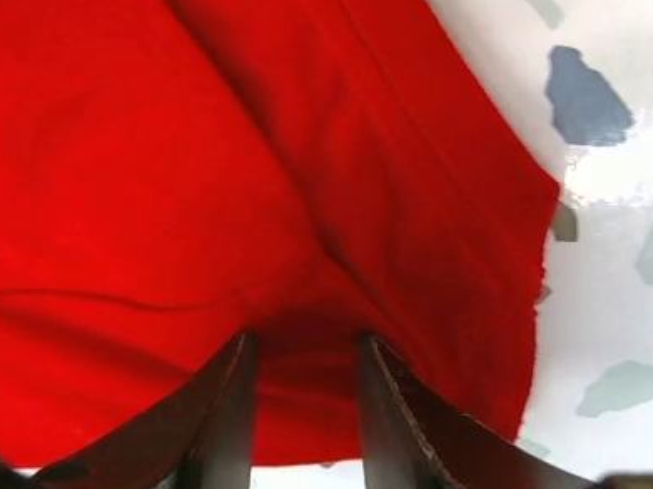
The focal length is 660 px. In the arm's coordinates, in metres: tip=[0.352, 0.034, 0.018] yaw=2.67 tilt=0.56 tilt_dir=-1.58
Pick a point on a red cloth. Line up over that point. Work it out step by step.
Red cloth: pixel (106, 115)
Spot straight below the gripper: (310, 340)
Gap right in the picture: about -0.045 m
Gap up in the picture: about 0.050 m
Picture right, in the arm's axes = (cos(yaw), sin(yaw)) = (cos(2.67), sin(2.67)) = (-0.891, 0.454)
Picture up, in the arm's axes = (-sin(yaw), cos(yaw)) = (-0.454, -0.891)
Move = gap right * picture right + gap up * picture up = -0.045 * (-0.891, 0.454) + 0.050 * (-0.454, -0.891) = (0.017, -0.065) m
New position = tip + move = (0.352, 0.034) + (0.017, -0.065) = (0.369, -0.031) m
Length of the move = sqrt(0.017^2 + (-0.065)^2) = 0.067 m
Lined up already (within 0.02 m)? 0.067 >= 0.02, so no
